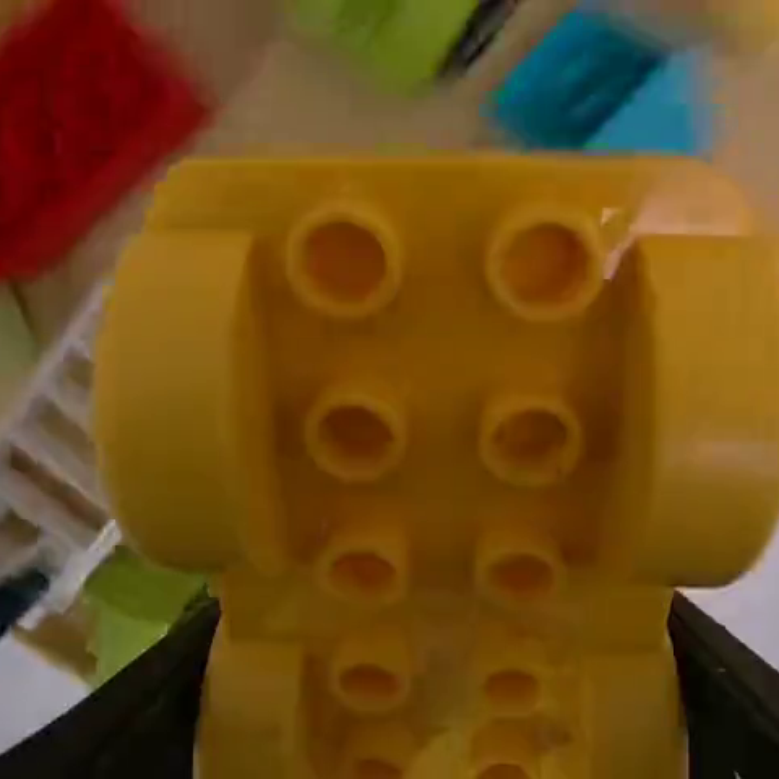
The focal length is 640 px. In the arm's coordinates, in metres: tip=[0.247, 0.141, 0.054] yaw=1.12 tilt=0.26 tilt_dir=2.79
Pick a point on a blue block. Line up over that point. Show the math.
Blue block: at (572, 73)
Going straight down, the gripper lands at: (443, 625)
Error right in the image ≈ 0.026 m
Error up in the image ≈ 0.094 m
Image right, in the arm's axes = (cos(yaw), sin(yaw)) = (cos(1.12), sin(1.12)) = (0.436, 0.900)
Image up, in the arm's axes = (-sin(yaw), cos(yaw)) = (-0.900, 0.436)
Move = error right * image right + error up * image up = 0.026 * (0.436, 0.900) + 0.094 * (-0.900, 0.436) = (-0.073, 0.064) m
Goal = tip + move = (0.247, 0.141) + (-0.073, 0.064) = (0.174, 0.205) m
Length of the move = sqrt((-0.073)^2 + 0.064^2) = 0.097 m
Lined up to begin with (within 0.02 m)? 0.097 >= 0.02, so no
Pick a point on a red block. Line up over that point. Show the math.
Red block: at (44, 137)
Going straight down, the gripper lands at: (443, 625)
Error right in the image ≈ -0.091 m
Error up in the image ≈ 0.082 m
Image right, in the arm's axes = (cos(yaw), sin(yaw)) = (cos(1.12), sin(1.12)) = (0.436, 0.900)
Image up, in the arm's axes = (-sin(yaw), cos(yaw)) = (-0.900, 0.436)
Move = error right * image right + error up * image up = -0.091 * (0.436, 0.900) + 0.082 * (-0.900, 0.436) = (-0.113, -0.046) m
Goal = tip + move = (0.247, 0.141) + (-0.113, -0.046) = (0.134, 0.095) m
Length of the move = sqrt((-0.113)^2 + (-0.046)^2) = 0.122 m
Lined up to begin with (within 0.02 m)? 0.122 >= 0.02, so no
